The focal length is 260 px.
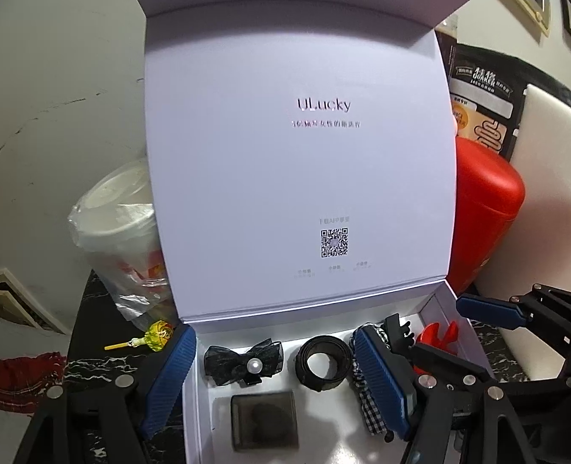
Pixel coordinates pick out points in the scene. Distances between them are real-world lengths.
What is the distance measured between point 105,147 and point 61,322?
24.41 inches

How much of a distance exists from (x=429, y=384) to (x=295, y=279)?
116mm

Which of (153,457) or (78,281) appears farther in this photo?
(78,281)

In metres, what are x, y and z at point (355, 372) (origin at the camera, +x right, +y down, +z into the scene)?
(0.058, 0.112, 0.183)

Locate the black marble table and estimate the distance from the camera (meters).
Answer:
[100,370], 0.178 meters

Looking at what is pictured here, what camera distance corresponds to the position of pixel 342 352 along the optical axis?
18.2 cm

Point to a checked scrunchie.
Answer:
(372, 408)

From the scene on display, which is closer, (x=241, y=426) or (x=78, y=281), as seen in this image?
(x=241, y=426)

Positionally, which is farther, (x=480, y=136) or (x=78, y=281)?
(x=78, y=281)

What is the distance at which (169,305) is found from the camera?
194 mm

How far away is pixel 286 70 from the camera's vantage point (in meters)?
0.141

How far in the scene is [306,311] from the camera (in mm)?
183

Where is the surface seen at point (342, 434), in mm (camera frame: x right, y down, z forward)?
(47, 153, 153)

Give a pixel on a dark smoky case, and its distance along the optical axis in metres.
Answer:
(264,421), 0.149 metres

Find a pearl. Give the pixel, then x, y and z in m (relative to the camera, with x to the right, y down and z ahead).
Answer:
(256, 366), at (-0.020, 0.093, 0.164)

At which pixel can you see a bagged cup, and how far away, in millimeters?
(121, 235), 142 millimeters

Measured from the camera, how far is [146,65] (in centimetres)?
12.5

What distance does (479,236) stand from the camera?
0.183m

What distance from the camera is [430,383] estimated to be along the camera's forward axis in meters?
0.065

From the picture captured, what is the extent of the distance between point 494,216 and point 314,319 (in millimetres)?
176

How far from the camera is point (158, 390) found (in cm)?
6.7

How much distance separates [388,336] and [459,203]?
128 mm

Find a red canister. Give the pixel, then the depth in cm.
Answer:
(486, 210), 16.7 cm
